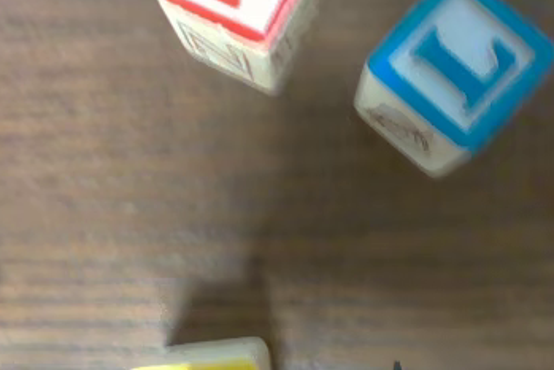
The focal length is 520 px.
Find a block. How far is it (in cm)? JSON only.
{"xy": [461, 62], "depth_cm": 11.0}
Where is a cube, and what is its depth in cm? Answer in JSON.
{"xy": [242, 15], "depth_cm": 11.4}
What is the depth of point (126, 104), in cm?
14.7
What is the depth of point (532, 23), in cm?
13.8
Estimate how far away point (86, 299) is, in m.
0.147
